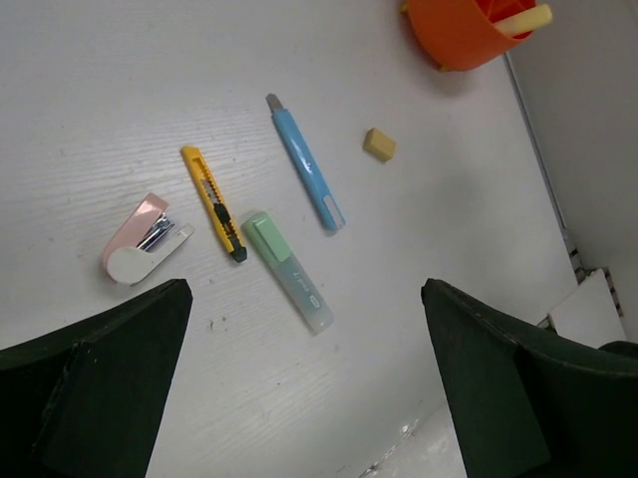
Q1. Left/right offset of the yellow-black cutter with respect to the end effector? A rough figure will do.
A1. left: 3 inches

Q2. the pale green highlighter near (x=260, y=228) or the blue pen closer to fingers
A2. the pale green highlighter

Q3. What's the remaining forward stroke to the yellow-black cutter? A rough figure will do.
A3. around 5 inches

